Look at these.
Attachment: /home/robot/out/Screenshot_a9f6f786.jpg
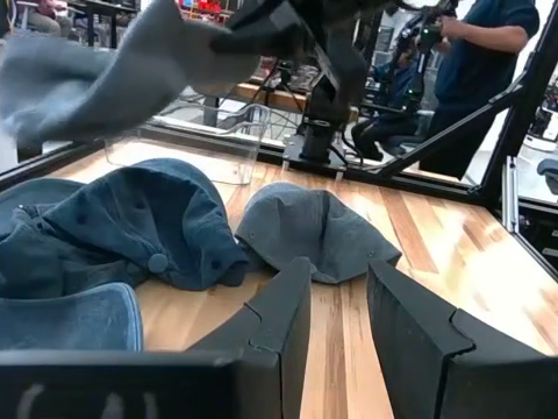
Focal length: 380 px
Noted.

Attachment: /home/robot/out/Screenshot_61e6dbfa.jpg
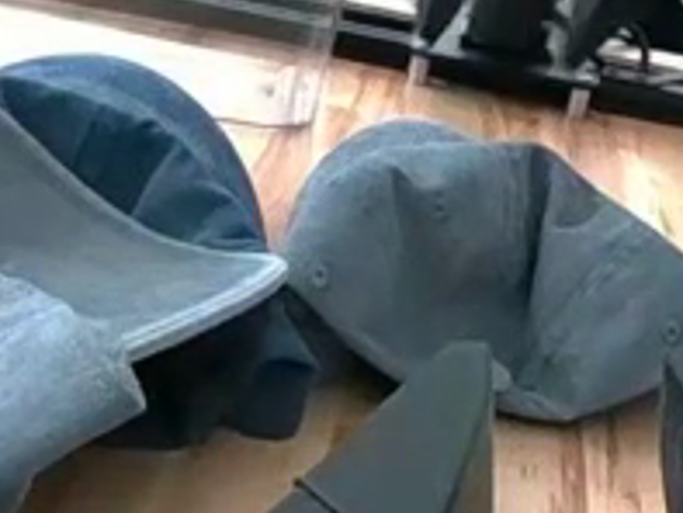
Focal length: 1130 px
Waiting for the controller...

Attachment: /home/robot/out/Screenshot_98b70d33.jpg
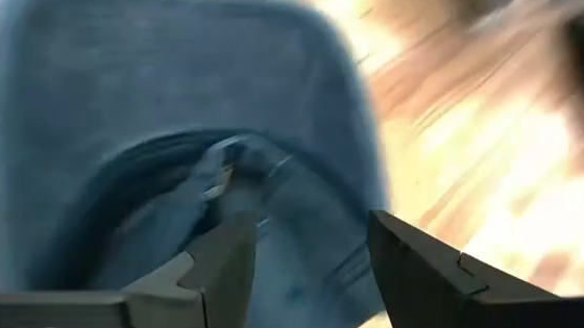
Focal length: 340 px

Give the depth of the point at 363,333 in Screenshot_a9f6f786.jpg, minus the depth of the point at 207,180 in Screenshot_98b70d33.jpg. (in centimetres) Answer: 17.6cm
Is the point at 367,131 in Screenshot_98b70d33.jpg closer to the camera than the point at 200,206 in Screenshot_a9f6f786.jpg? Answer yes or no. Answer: yes
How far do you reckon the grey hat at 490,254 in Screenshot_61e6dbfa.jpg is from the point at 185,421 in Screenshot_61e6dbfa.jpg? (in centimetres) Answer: 12.9cm
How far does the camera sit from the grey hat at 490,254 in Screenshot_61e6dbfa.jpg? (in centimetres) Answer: 42.6cm
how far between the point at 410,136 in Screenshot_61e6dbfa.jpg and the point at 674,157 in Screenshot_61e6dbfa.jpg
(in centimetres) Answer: 30.5cm
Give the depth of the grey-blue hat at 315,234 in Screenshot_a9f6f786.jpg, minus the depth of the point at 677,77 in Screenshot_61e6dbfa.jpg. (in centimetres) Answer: -31.4cm
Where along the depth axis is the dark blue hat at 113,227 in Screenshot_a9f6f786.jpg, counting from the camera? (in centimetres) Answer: 35.0cm
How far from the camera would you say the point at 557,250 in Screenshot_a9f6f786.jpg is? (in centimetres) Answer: 68.3cm
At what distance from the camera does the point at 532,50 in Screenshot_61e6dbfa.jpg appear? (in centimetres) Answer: 72.9cm
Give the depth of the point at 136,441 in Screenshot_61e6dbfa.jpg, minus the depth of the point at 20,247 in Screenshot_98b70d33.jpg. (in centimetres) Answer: 23.8cm
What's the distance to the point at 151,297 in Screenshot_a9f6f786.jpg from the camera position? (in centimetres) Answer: 35.1cm
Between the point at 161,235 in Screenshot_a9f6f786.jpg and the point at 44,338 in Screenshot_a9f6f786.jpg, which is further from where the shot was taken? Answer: the point at 161,235 in Screenshot_a9f6f786.jpg
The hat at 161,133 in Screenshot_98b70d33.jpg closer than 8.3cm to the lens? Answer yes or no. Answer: no
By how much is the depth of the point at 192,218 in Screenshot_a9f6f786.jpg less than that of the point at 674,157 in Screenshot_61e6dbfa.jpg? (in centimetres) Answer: 30.0cm
